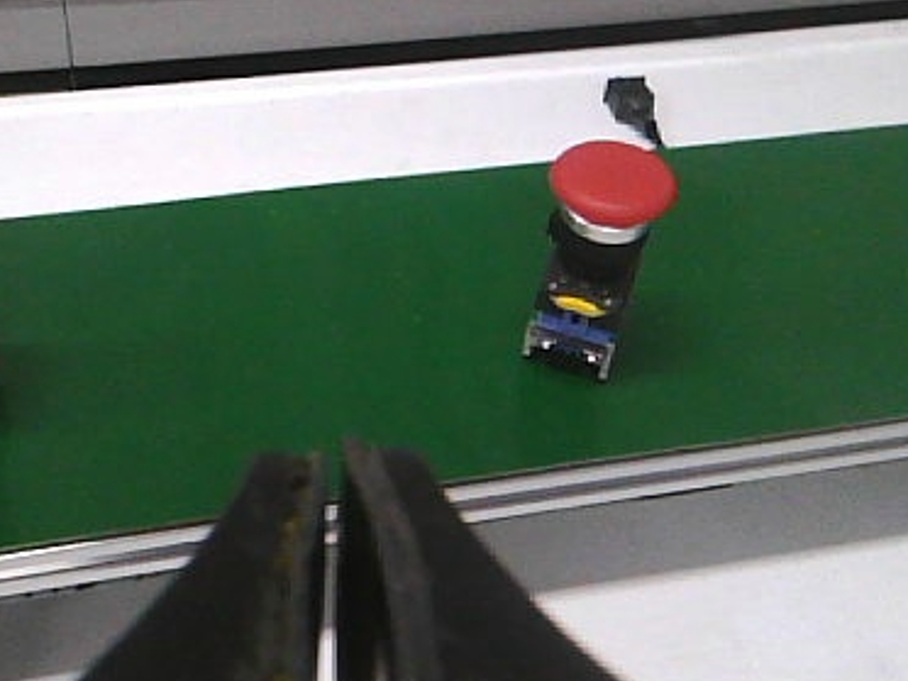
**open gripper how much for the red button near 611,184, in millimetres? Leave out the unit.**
37

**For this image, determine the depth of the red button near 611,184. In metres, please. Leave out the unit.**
0.359

